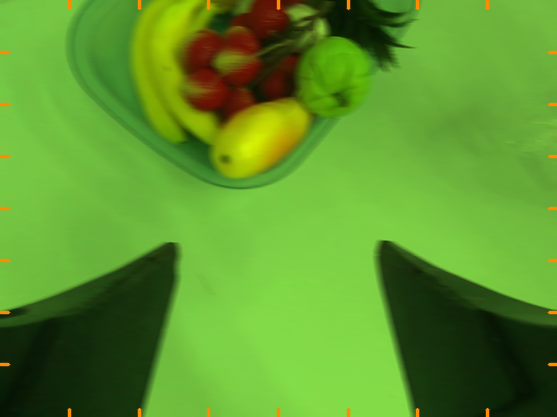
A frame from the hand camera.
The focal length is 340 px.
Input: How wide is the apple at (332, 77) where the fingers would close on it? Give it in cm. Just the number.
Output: 6.8
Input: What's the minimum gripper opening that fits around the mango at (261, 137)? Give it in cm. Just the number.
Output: 5.8
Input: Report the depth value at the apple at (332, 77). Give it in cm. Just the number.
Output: 30.3
